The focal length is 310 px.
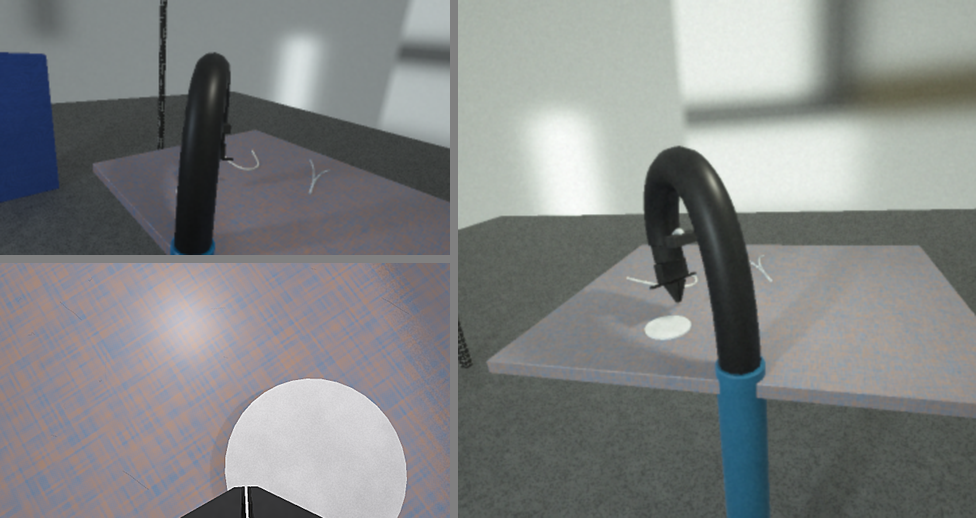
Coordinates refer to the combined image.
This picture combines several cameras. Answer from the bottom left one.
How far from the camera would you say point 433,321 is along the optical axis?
0.615 feet

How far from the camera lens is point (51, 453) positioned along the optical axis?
182mm

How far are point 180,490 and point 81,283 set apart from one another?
0.142m

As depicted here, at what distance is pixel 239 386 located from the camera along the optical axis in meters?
0.185

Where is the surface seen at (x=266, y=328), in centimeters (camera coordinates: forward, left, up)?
(18.9, -2.5, 3.9)

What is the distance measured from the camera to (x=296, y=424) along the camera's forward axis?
0.583 feet

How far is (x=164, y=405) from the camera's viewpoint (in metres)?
0.185

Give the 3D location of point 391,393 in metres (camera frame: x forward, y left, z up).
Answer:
(0.183, -0.099, -0.002)

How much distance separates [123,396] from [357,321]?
0.495 ft

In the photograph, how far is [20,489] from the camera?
0.180 metres

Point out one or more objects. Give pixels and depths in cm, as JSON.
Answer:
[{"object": "coaster", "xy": [323, 456], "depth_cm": 17.6}]

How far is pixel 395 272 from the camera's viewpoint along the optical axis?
19.2 cm

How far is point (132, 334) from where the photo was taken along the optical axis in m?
0.190
